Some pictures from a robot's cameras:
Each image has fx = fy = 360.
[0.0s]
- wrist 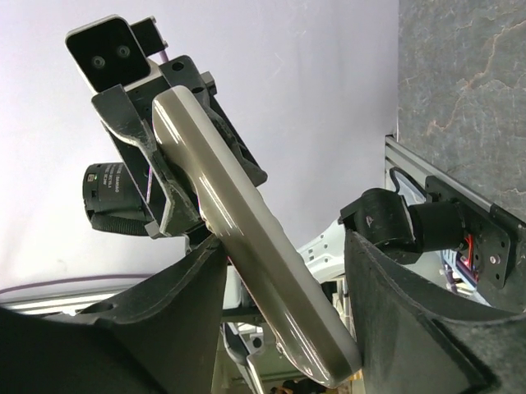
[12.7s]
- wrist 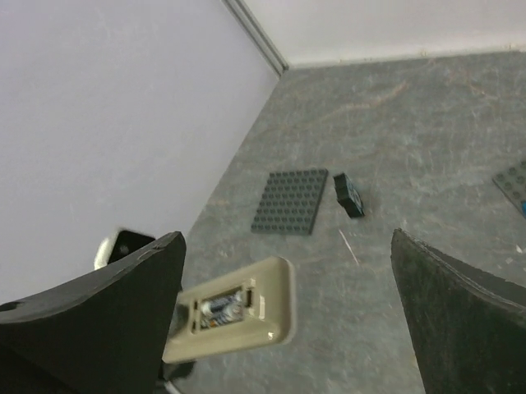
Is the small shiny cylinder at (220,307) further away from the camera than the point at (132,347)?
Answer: Yes
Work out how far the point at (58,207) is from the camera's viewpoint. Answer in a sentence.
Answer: The depth is 64.9 cm.
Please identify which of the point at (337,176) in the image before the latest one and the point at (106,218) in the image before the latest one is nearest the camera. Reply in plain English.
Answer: The point at (106,218) in the image before the latest one, it seems.
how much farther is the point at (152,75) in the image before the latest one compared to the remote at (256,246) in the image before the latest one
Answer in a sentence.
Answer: It's 13.1 cm deeper.
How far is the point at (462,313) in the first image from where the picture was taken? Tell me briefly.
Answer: About 6.2 cm.
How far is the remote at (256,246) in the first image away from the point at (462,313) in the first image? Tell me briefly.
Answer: About 7.1 cm apart.
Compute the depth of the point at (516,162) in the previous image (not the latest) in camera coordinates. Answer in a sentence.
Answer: It's 32.8 cm away.
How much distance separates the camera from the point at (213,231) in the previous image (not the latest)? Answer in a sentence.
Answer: That's 14.4 cm.
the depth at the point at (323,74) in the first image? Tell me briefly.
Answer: Depth: 66.2 cm.
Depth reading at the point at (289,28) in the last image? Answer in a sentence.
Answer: I'd say 79.7 cm.
